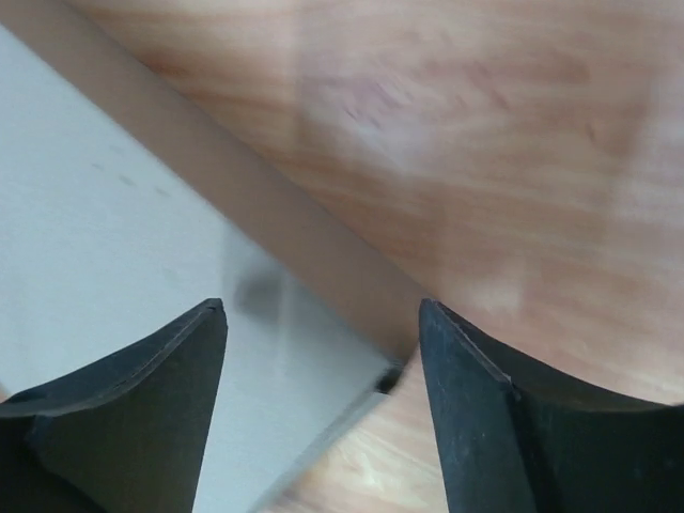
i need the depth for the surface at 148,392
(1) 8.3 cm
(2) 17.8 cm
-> 1
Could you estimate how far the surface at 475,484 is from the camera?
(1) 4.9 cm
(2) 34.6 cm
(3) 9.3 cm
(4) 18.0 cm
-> 3
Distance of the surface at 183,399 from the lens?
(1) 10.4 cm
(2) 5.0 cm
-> 1
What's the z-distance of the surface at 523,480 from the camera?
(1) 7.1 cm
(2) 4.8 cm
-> 1
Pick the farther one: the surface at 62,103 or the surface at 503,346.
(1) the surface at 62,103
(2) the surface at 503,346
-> 1
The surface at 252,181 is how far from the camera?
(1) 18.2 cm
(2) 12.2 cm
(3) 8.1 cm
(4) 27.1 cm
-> 1
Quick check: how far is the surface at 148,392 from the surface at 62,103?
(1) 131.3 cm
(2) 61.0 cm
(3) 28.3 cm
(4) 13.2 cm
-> 4
